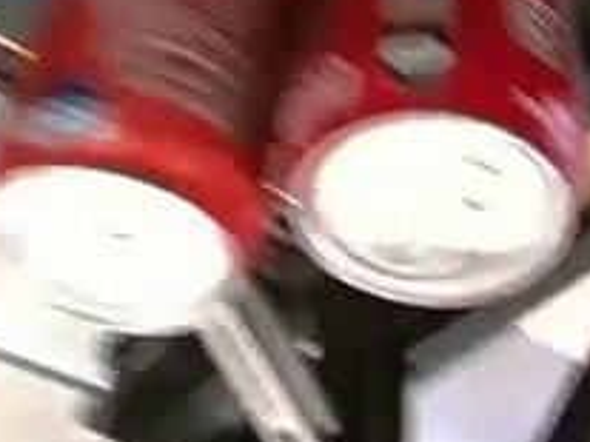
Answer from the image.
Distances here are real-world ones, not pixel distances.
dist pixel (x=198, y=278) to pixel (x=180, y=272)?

around 4 mm

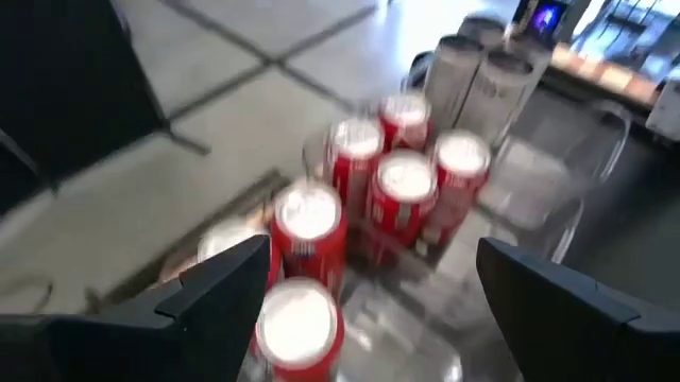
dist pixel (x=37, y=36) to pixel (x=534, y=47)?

around 1479 mm

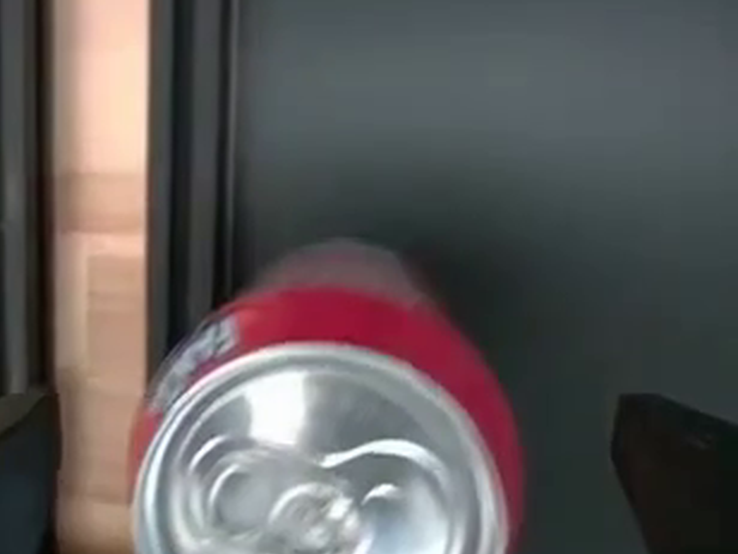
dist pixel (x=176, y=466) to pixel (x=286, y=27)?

around 156 mm

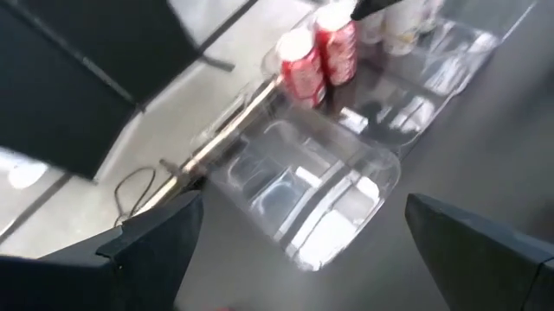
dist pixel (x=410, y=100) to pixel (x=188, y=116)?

around 1464 mm

